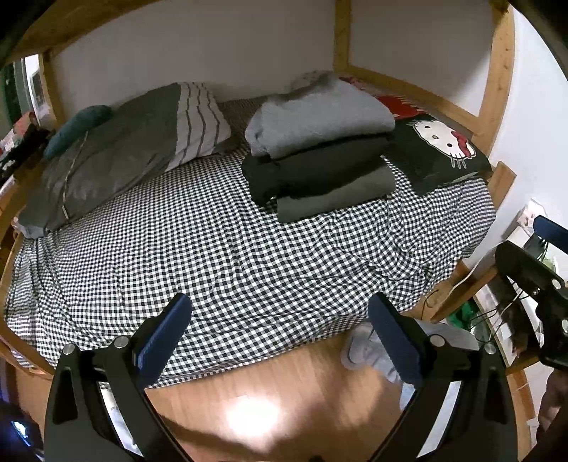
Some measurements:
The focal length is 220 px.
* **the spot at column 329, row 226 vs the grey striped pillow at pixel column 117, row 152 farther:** the grey striped pillow at pixel column 117, row 152
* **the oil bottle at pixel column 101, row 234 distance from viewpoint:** no oil bottle in this image
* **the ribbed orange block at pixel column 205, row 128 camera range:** not in this picture
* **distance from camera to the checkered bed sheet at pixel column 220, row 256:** 450 mm
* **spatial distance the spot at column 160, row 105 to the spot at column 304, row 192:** 1112 mm
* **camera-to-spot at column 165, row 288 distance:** 423 mm
